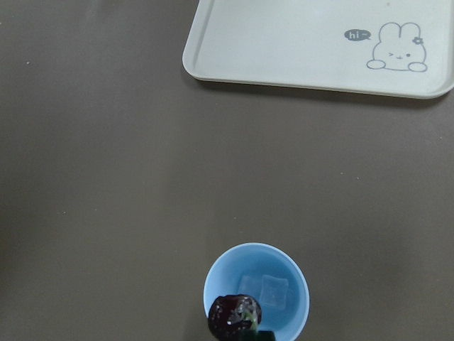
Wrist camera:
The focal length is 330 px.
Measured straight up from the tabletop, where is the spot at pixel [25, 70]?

0.000 meters

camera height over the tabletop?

0.333 meters

